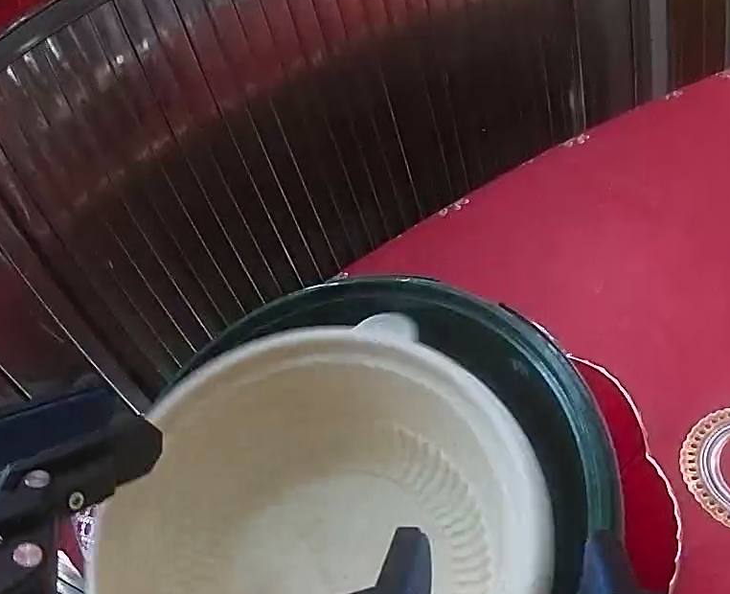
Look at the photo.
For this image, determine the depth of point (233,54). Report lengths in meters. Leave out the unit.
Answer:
0.466
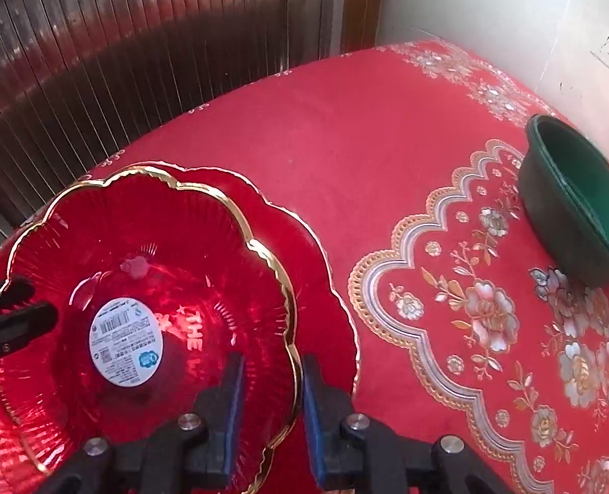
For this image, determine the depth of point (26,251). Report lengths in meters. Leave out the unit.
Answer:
0.114
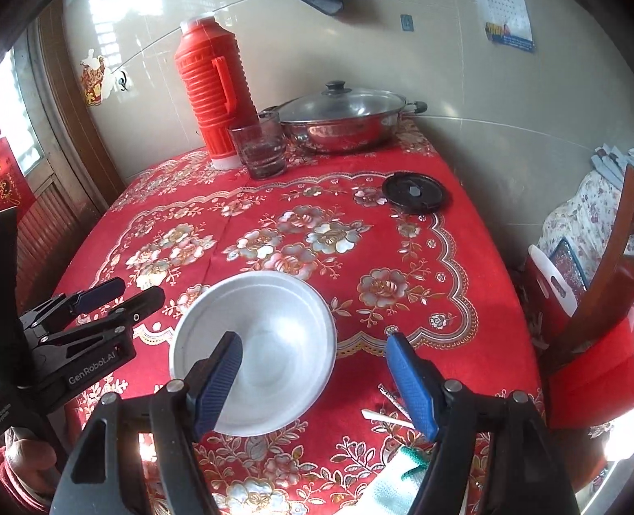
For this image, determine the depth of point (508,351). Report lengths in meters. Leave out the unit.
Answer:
0.156
